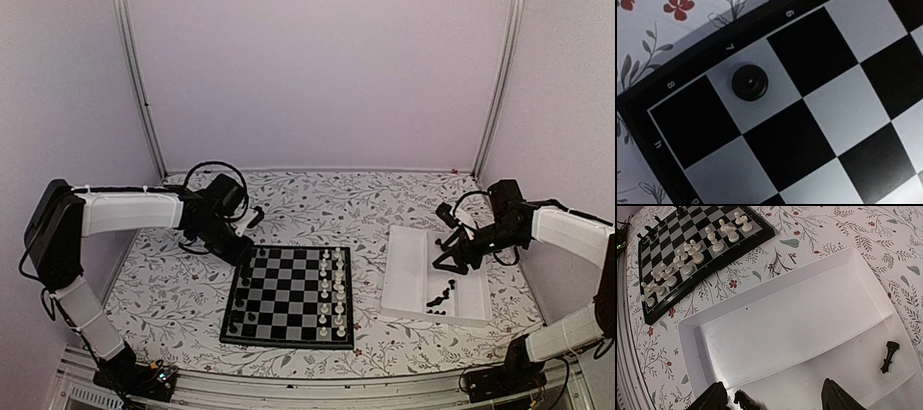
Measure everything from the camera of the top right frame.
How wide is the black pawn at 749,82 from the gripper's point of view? ~1.6 centimetres
